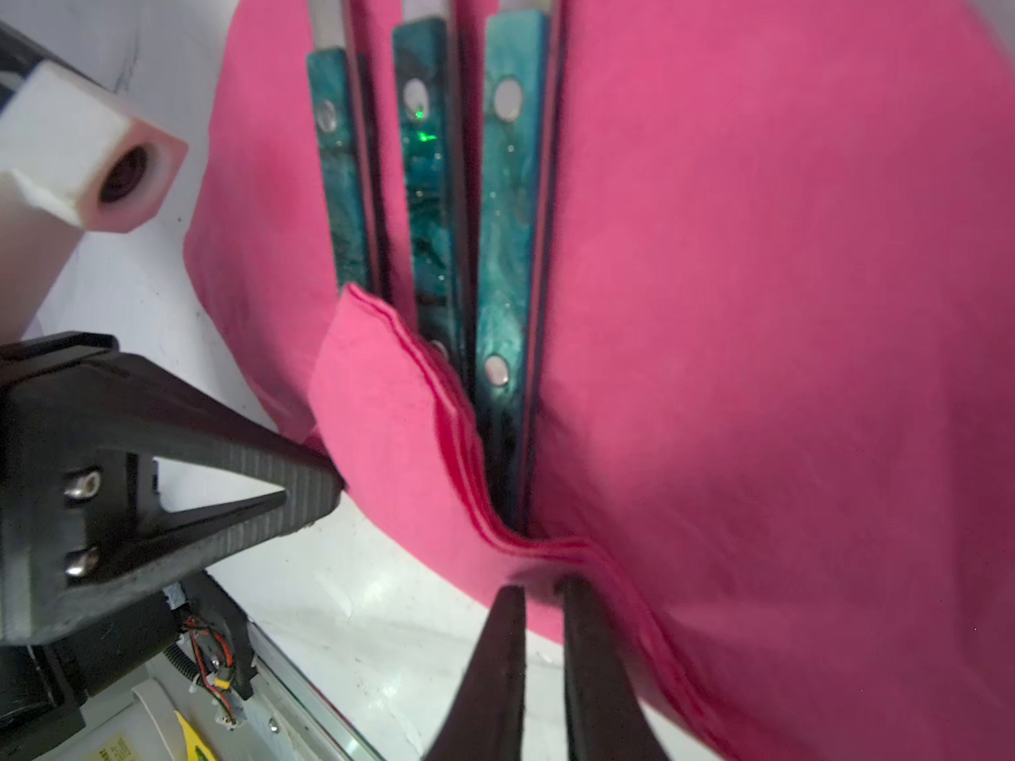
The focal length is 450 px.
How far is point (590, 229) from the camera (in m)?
0.077
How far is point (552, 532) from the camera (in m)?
0.100
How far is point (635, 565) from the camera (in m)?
0.088
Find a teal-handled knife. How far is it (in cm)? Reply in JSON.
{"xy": [517, 79], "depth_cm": 7.1}
